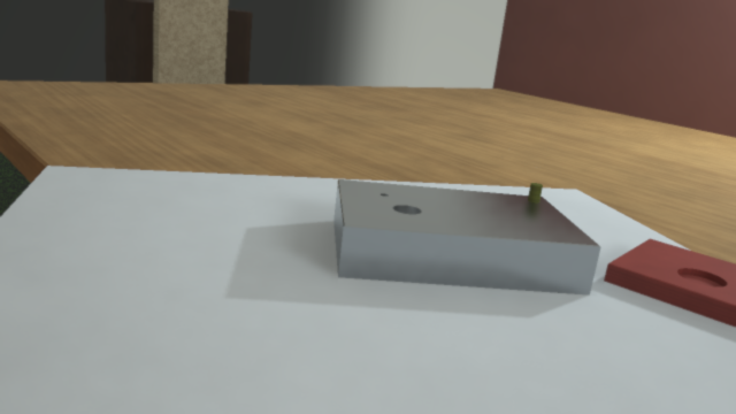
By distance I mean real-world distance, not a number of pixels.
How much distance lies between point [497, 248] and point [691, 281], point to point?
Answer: roughly 0.12 meters
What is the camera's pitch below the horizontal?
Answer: roughly 17 degrees
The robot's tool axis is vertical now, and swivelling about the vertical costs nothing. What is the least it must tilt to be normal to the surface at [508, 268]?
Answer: roughly 90 degrees
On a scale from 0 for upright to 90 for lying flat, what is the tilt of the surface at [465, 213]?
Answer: roughly 90 degrees
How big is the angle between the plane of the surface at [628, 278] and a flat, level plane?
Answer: roughly 90 degrees
